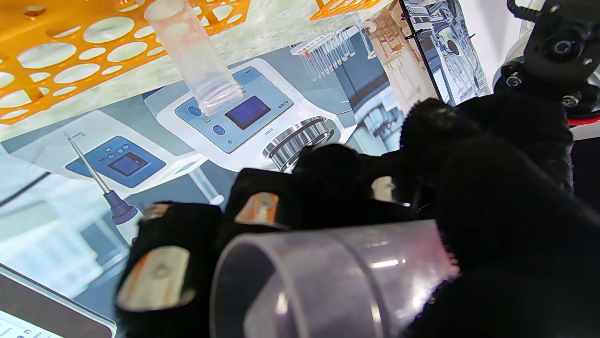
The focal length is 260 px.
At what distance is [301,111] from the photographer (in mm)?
878

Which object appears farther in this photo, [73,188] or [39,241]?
[73,188]

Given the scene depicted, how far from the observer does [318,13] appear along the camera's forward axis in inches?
14.33

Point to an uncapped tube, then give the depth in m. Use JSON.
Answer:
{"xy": [191, 56], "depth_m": 0.163}

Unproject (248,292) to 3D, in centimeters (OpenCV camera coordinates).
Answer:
(-1.4, 3.3, 7.0)

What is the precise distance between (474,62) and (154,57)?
2828 mm

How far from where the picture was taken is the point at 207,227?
8.1 centimetres

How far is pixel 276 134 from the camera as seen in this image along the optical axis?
77.8 cm

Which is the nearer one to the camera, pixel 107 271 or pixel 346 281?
pixel 346 281

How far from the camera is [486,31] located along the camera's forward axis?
2748 mm

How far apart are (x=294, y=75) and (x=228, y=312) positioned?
90.4 cm

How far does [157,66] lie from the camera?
373mm

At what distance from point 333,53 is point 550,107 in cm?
103.5

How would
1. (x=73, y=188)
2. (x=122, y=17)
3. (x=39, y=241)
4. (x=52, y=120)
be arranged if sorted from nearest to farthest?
(x=122, y=17) → (x=52, y=120) → (x=39, y=241) → (x=73, y=188)

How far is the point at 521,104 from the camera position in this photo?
0.594 ft

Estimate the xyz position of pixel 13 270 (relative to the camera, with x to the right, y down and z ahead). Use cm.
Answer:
(-42.5, 14.9, 37.3)

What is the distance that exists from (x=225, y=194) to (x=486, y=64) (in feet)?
11.23

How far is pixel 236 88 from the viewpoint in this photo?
17.1cm
